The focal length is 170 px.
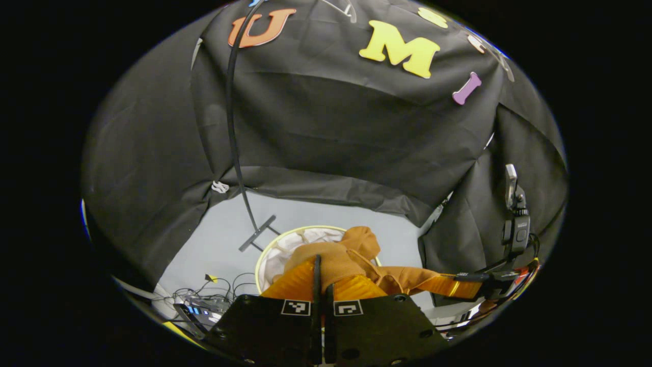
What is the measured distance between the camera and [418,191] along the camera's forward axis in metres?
0.967

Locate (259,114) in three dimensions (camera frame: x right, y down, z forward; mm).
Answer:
(-328, -384, 653)

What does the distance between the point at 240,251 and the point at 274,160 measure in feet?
2.036

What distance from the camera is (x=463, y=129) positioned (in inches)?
22.75

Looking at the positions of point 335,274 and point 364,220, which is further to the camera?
point 364,220

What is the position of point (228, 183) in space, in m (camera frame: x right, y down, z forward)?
(-0.718, -0.024, 1.015)

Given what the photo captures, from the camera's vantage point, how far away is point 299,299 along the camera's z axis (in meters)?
0.072

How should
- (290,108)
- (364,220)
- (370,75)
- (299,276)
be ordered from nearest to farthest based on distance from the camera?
(299,276) → (370,75) → (290,108) → (364,220)

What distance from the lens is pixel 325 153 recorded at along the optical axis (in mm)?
829

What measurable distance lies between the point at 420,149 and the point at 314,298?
2.867 feet

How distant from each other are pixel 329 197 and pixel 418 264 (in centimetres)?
81.9

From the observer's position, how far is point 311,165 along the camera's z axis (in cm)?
91.3

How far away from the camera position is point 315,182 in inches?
40.15

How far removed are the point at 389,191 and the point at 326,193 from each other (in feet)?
1.362

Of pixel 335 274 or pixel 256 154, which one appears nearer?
pixel 335 274

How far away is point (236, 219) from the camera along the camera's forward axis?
0.922m

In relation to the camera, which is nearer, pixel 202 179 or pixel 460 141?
pixel 460 141

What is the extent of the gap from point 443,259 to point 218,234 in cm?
137.4

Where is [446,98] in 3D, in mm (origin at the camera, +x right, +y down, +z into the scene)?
(529, -452, 489)

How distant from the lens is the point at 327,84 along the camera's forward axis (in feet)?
1.754

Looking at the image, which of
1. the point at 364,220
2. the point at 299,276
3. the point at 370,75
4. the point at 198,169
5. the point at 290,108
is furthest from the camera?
the point at 364,220

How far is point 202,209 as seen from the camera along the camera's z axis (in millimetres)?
880

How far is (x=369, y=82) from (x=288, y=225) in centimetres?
96.6
